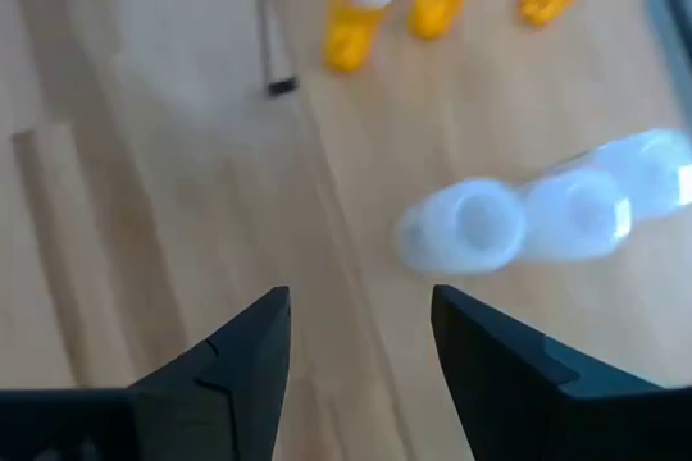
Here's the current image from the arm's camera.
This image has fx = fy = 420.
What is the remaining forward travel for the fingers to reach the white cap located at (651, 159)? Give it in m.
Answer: Approx. 0.053 metres.
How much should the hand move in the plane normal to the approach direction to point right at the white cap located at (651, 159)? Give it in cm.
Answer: In gripper coordinates, pointing the fingers straight at the white cap located at (651, 159) calls for a shift of 10.6 centimetres right and 2.8 centimetres up.
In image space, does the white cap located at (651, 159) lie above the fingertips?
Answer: Yes.
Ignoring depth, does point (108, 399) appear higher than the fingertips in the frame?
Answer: No.
